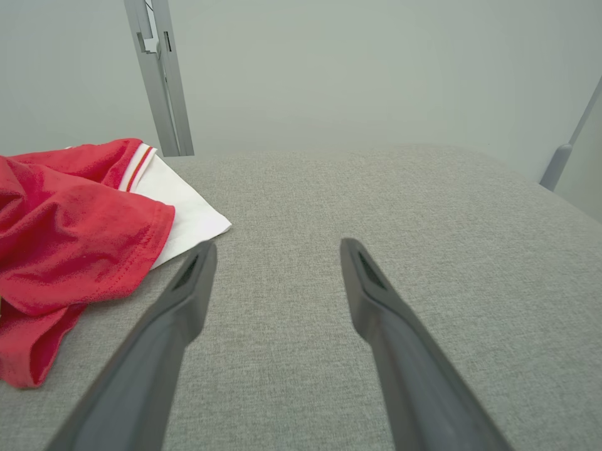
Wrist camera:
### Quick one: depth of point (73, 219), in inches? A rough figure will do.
7 in

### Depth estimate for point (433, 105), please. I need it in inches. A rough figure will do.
29 in

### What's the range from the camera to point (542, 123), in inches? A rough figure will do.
32 in

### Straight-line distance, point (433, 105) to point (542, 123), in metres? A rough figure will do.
0.30 m

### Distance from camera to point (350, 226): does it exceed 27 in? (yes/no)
no

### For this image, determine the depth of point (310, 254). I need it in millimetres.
252 mm

